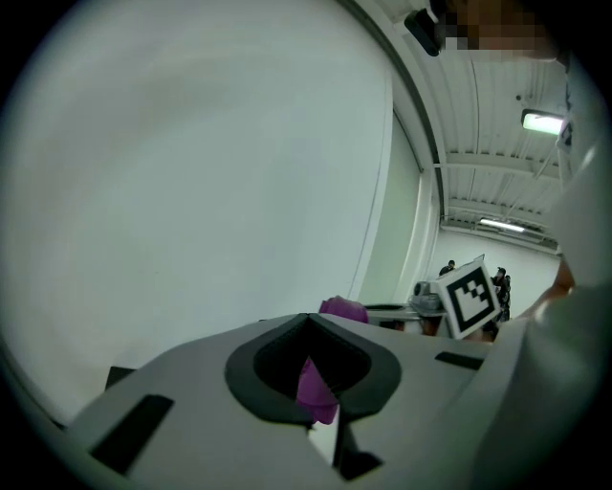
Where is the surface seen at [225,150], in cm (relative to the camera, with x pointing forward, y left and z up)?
(23.3, 16.0, 18.6)

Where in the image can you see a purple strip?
(316, 388)

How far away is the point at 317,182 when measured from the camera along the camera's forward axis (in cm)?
38.7

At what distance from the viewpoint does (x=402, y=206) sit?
1.39 meters

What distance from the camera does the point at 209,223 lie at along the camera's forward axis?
0.25 metres

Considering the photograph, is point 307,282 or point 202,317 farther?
point 307,282

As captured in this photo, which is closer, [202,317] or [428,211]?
[202,317]

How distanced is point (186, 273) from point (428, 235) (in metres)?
3.62

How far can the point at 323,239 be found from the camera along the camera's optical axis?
1.457 feet

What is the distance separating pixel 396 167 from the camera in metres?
1.16

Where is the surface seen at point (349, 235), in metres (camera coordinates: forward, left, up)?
(0.520, -0.159, 0.033)

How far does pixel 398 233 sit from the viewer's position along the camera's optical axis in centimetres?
143.7

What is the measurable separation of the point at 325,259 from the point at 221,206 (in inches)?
13.25

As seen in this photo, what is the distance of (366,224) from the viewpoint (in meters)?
0.58

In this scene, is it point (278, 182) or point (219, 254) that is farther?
point (278, 182)

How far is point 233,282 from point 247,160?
0.880 feet

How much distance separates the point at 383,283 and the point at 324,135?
1.56 metres

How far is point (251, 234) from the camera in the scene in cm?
30.5
